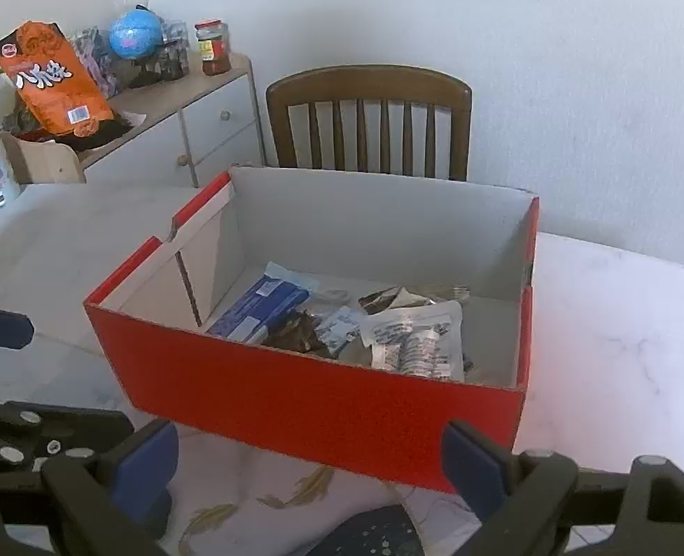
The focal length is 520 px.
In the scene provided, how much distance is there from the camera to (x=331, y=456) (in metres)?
0.323

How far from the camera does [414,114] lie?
1.136 m

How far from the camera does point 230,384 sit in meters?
0.306

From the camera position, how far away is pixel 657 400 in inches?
13.70

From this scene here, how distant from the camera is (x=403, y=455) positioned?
294 mm

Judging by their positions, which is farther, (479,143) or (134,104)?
(479,143)

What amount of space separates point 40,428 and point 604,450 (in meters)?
0.341

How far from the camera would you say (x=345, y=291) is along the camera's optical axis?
47.3cm

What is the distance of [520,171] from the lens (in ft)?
3.782

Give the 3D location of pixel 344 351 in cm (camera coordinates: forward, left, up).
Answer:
(35.1, -0.2, -5.0)

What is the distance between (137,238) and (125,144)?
0.360 meters

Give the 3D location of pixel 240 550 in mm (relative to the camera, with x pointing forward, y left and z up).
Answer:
(284, 61, -166)

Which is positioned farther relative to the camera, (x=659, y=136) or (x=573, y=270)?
(x=659, y=136)

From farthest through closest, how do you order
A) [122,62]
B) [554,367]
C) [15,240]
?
1. [122,62]
2. [15,240]
3. [554,367]

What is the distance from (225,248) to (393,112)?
78.8 cm

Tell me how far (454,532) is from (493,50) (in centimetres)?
100.7

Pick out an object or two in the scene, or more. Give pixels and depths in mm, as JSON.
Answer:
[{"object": "sideboard", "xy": [183, 122], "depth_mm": 1024}, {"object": "orange bag", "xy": [50, 84], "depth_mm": 739}]

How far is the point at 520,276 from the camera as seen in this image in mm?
433
